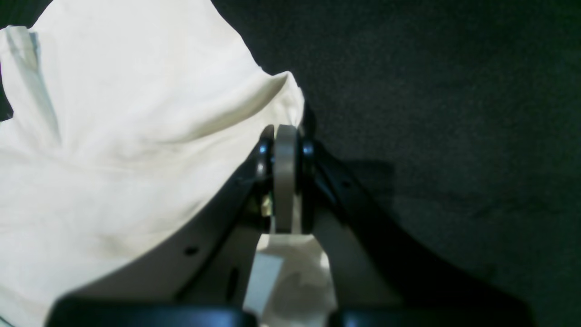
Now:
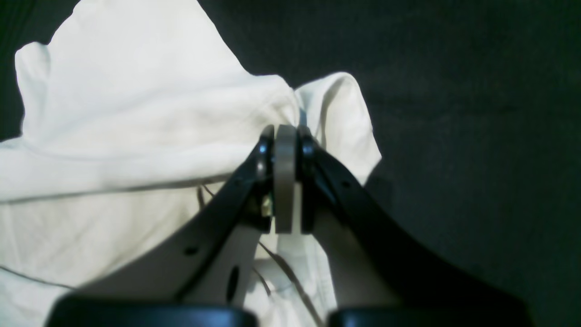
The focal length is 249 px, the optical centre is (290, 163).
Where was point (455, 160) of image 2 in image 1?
[493, 265]
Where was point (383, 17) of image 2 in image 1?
[416, 106]
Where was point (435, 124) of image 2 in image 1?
[472, 226]
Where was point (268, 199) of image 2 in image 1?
on the gripper
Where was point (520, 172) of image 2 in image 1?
[564, 281]
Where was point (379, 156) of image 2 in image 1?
hidden
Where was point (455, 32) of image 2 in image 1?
[498, 127]
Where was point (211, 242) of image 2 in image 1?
on the gripper
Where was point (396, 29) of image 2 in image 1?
[431, 120]
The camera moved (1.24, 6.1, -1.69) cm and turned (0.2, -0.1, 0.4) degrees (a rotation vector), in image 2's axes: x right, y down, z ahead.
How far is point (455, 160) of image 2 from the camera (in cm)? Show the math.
In image 1: (493, 265)
Lens distortion: small
With the camera's turn undone = (493, 265) rotated by (-0.2, 0.1, -0.4) degrees = (495, 265)
Parallax in y = 265 - 160 = 105 px
Pixels from centre = 265 - 163 = 102 px
Depth = (focal length * move down - pixels from centre * move ahead) / parallax = (249 * 6.1 - 102 * (-1.69)) / 105 = (1518.9 - (-172.38)) / 105 = 1691.28 / 105 = 16.1 cm
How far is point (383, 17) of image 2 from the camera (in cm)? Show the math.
In image 1: (416, 106)
Lens distortion: small
With the camera's turn undone = (416, 106) rotated by (-0.2, 0.1, -0.4) degrees = (416, 106)
Parallax in y = 106 - 17 = 89 px
Pixels from centre = 106 - 163 = -57 px
Depth = (focal length * move down - pixels from centre * move ahead) / parallax = (249 * 6.1 - (-57) * (-1.69)) / 89 = (1518.9 - 96.33) / 89 = 1422.57 / 89 = 16.0 cm
